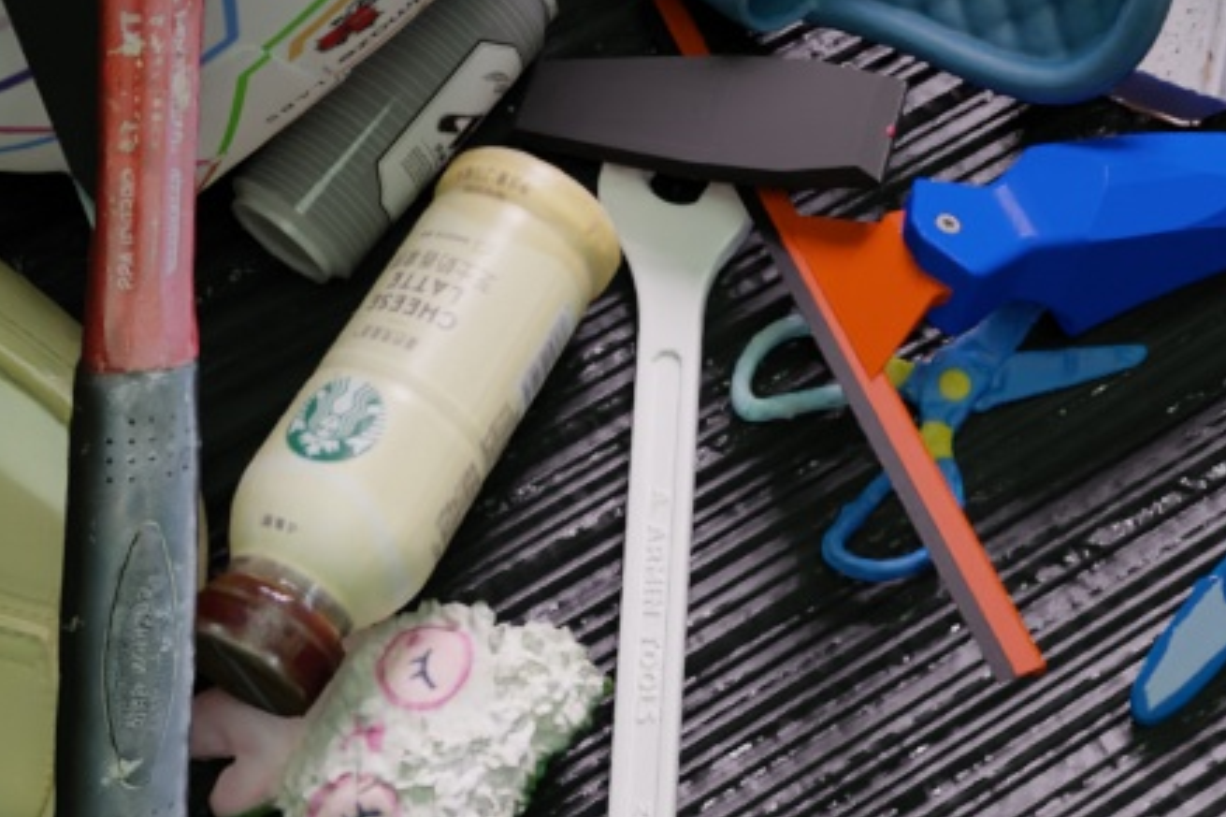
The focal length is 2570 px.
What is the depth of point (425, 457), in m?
0.67
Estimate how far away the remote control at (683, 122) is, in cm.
74.5
